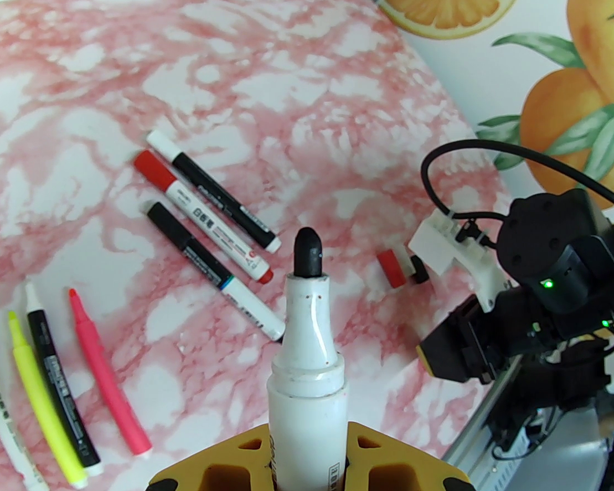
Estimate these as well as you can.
Question: I'd like to know how much farther pixel [141, 119] is than the uncapped white marker at pixel [307, 356] from where the camera is. [mm]
Answer: ~234 millimetres

Question: Let me know the depth of pixel [21, 394]. [mm]
Answer: ~172 millimetres

Question: Check if pixel [531, 389] is closer to camera than pixel [135, 380]. Write 1 for yes and 0 for no.
Answer: 0

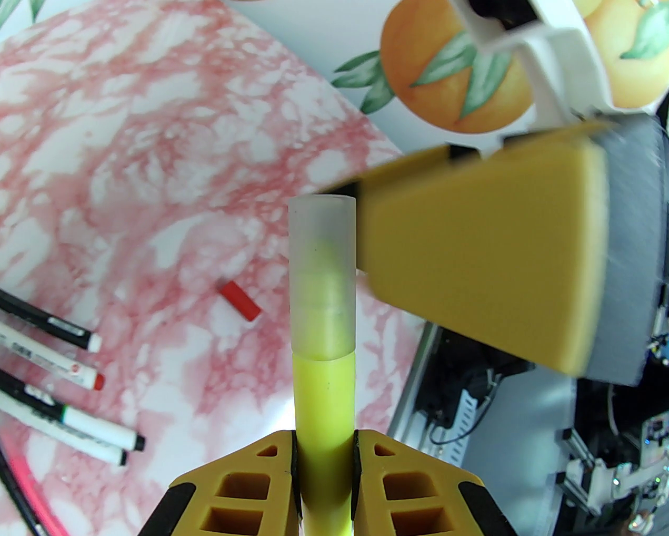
Question: I'd like to know how much farther the frosted cap at pixel [322, 273] is than pixel [555, 284] from where the camera is. [mm]
Answer: ~32 millimetres

Question: Let me know the depth of pixel [320, 227]. [mm]
Answer: ~74 millimetres

Question: Check if pixel [381, 362] is closer to camera than pixel [189, 165]. Write 1 for yes and 0 for no.
Answer: 0

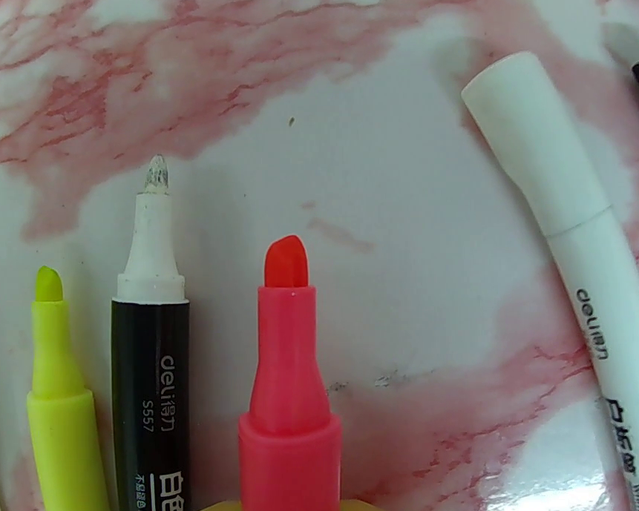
Question: Let me know the depth of the black-barrelled marker at pixel [151, 351]. [mm]
Answer: ~84 millimetres

Question: Check if the pink highlighter at pixel [289, 366] is closer to camera than the tabletop at pixel [274, 39]. Write 1 for yes and 0 for no.
Answer: 1

